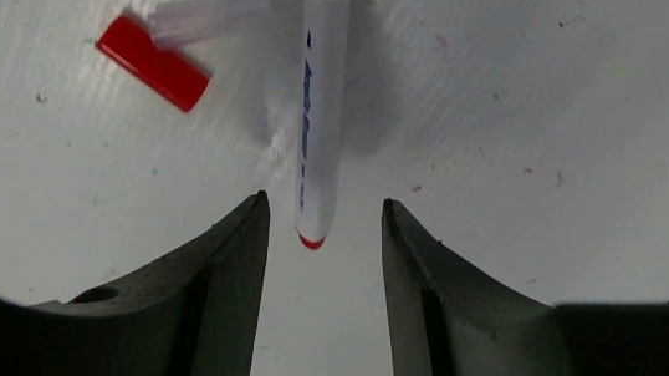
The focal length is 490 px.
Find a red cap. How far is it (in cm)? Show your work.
Position in the image: (168, 72)
Edge pixels: (108, 28), (200, 96)
Apparent size = √((200 - 108)² + (96 - 28)²) = 114 px
Real size ≈ 3.0 cm
Depth = focal length × real size / apparent size = 490 × 3.0 / 114 = 12.9 cm
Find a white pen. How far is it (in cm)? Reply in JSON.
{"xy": [326, 10], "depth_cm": 13.9}
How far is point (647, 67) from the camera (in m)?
0.161
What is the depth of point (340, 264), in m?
0.199
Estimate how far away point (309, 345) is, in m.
0.227
